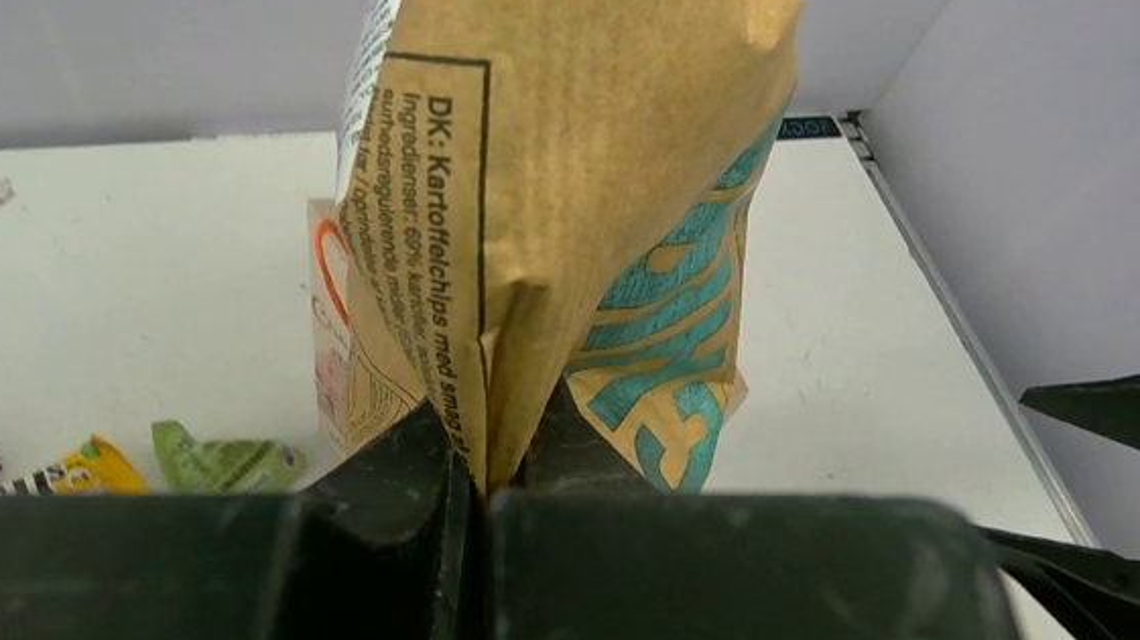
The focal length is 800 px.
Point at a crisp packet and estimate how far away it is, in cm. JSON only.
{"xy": [196, 466], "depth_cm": 53.5}
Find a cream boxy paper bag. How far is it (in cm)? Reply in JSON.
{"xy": [557, 137], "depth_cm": 7.2}
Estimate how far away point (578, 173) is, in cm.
7.4
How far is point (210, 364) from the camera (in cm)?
60.9
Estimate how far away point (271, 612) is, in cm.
3.8
